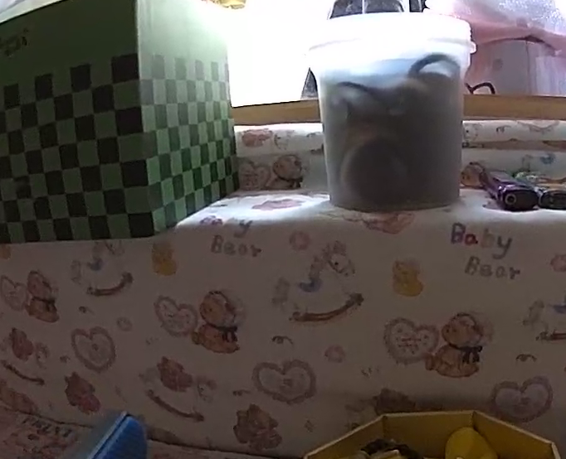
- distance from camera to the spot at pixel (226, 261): 10.7 inches
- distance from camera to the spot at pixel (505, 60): 15.5 inches
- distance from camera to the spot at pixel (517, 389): 9.6 inches
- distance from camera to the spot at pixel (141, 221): 10.0 inches
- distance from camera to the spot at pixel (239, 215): 11.0 inches
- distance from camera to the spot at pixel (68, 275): 12.0 inches
